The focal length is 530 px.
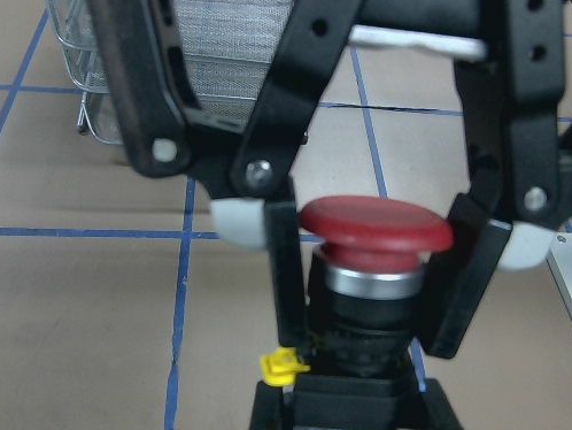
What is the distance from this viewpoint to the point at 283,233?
0.12 metres

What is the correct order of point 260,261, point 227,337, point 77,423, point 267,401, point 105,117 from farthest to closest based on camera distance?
point 105,117 → point 260,261 → point 227,337 → point 77,423 → point 267,401

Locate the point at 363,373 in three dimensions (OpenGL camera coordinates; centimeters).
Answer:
(1.9, -3.9, -13.1)

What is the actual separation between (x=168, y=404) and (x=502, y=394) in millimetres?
324

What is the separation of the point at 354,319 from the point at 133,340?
0.43 metres

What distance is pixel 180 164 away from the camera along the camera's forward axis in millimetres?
109

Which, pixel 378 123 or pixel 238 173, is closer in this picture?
pixel 238 173

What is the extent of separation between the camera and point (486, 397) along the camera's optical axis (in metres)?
0.52

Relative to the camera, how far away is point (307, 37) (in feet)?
0.32

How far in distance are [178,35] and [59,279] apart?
1.626 ft

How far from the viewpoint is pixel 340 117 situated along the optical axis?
29.71 inches

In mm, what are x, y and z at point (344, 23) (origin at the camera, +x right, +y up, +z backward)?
(11, 35, -96)

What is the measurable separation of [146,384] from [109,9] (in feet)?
1.47

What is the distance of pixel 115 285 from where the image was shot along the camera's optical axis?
55.0cm

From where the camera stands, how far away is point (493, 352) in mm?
550

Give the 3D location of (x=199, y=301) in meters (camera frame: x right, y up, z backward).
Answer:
(-0.089, -0.089, -0.549)

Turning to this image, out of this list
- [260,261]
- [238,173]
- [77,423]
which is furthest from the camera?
[260,261]

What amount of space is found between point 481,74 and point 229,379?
44.4cm

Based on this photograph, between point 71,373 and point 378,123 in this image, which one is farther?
point 378,123

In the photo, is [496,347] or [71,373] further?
[496,347]

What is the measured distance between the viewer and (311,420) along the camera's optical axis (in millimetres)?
132

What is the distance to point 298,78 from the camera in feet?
0.33
